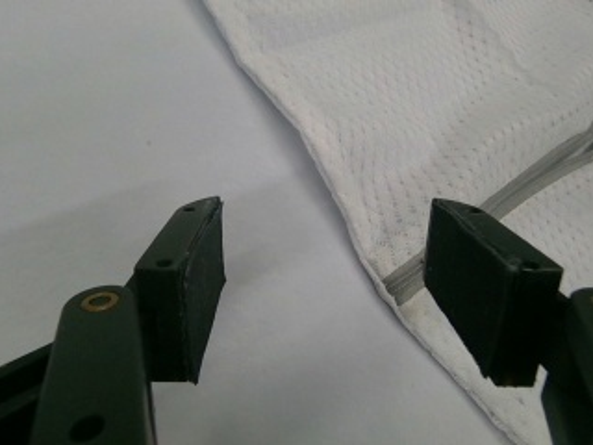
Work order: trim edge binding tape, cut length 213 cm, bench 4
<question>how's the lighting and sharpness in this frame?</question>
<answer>Lighting is soft and a bit dim, and the image is slightly grainy but clear enough to see the fabric texture.</answer>
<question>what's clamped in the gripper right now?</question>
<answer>Nothing, jaws are open</answer>
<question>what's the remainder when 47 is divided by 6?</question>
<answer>5</answer>
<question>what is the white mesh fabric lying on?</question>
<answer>A plain pale surface</answer>
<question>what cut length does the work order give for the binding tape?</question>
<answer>The work order gives a cut length of 213 cm.</answer>
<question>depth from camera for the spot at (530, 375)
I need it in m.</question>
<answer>About 0.080 meters.</answer>
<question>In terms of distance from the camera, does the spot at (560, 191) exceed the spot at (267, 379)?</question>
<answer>Yes.</answer>
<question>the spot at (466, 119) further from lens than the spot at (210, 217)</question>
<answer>Yes.</answer>
